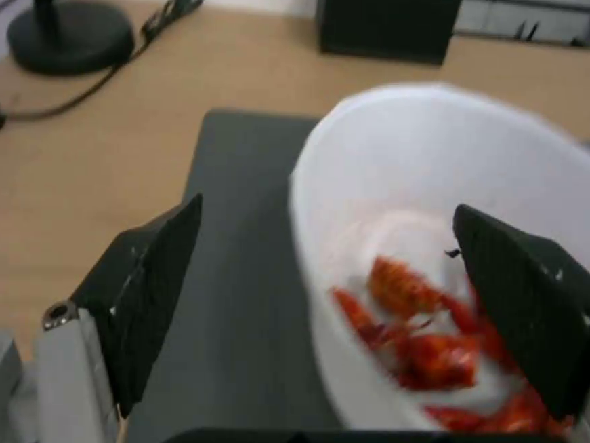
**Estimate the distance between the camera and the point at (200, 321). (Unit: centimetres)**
25.7

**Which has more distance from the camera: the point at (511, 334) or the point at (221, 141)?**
point at (221, 141)

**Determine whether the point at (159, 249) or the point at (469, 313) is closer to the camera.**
point at (159, 249)

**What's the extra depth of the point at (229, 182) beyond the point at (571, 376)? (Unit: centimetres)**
26.7

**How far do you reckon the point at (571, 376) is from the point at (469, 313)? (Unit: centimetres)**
16.0

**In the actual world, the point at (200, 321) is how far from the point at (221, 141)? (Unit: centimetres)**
17.7

